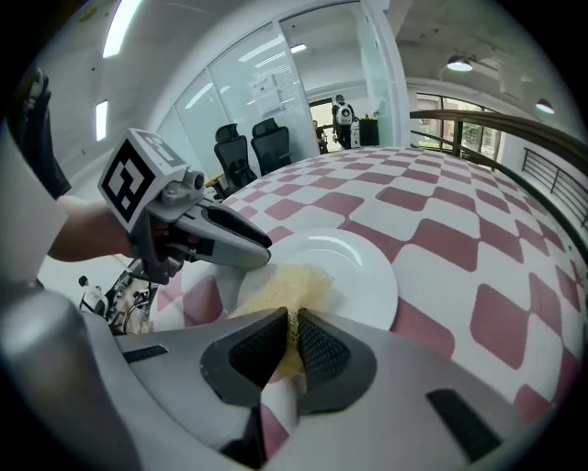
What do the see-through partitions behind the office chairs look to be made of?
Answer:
They look like glass panels.
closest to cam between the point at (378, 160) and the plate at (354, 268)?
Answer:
The plate at (354, 268) is nearer the lens.
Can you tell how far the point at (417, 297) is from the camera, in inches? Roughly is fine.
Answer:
4 in.
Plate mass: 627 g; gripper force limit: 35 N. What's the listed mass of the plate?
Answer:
The plate is listed at 627 g.
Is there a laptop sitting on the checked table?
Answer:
No, no laptop there.
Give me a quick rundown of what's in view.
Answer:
A gripper is pinching a yellowish cloth over a white plate on a table with a red and white checked covering. A second gripper with a black and white marker on it reaches in from the left. Behind the table there are dark office chairs, glass partitions and windows.
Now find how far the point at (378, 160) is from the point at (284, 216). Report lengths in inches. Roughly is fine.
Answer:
I'd say 15 in.
